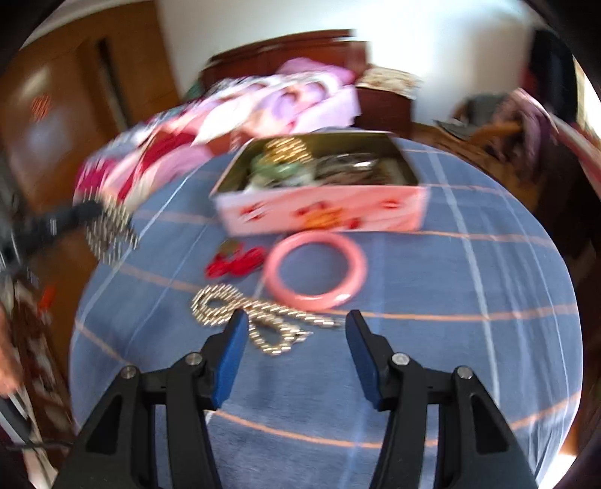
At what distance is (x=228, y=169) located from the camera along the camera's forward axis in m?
0.234

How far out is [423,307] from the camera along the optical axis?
0.146 metres

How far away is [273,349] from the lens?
143 millimetres

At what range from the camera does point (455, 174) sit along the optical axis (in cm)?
24.3

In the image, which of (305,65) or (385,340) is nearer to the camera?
(385,340)

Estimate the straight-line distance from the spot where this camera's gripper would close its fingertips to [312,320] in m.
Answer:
0.029

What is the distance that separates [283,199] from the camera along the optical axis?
0.192 metres

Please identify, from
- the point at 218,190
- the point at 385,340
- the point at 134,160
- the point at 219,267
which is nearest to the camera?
the point at 385,340

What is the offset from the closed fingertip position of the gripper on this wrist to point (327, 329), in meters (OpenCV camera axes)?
(0.022, 0.013, 0.020)

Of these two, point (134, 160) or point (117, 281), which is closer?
point (117, 281)

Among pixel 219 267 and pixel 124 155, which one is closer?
pixel 219 267

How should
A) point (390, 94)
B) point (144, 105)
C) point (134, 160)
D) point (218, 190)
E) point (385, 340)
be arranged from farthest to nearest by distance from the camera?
1. point (144, 105)
2. point (390, 94)
3. point (134, 160)
4. point (218, 190)
5. point (385, 340)

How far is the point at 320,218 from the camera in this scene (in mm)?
201

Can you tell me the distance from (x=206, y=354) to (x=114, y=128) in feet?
10.009

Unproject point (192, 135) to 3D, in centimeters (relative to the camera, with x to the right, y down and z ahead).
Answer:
(-38.5, -46.2, 73.2)

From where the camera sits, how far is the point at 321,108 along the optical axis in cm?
113.2

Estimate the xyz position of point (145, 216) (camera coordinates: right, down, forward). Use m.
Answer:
(-0.210, -0.057, 0.273)

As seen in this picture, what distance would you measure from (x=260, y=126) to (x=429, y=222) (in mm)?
679

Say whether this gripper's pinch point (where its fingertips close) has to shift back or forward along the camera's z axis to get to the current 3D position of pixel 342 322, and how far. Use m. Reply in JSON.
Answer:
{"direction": "forward", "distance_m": 0.022}

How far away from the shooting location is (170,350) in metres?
0.149

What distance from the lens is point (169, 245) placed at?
0.758 ft

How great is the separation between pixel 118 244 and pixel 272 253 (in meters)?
0.124

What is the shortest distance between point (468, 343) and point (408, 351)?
0.049 metres

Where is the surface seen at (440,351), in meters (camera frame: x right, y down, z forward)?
(0.098, 0.063, 0.122)

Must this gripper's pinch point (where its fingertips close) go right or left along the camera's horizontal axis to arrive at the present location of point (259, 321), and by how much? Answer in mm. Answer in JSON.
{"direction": "left", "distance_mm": 25}

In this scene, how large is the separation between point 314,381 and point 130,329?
163 millimetres
